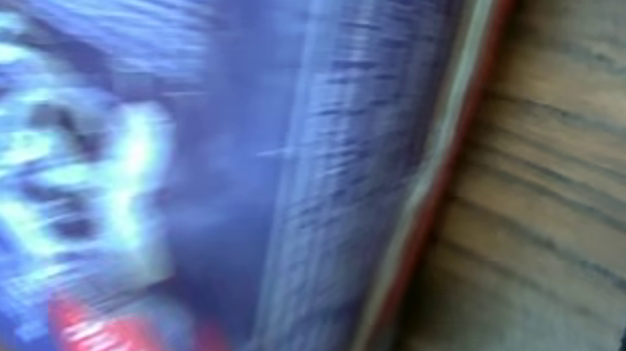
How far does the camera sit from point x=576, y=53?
10.8cm

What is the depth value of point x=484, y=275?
13.0cm

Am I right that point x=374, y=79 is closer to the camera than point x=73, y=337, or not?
yes

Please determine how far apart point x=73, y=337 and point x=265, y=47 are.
7.5cm

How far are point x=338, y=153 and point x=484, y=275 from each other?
5.6cm

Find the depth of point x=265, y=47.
8.7cm

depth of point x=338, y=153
8.9cm

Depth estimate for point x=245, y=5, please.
8.6cm

